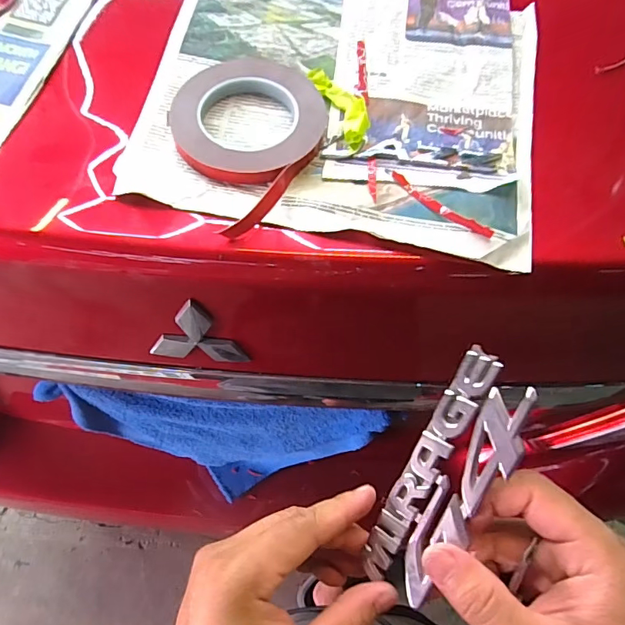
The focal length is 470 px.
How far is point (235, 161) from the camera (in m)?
0.361
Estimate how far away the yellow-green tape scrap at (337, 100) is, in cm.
38.5
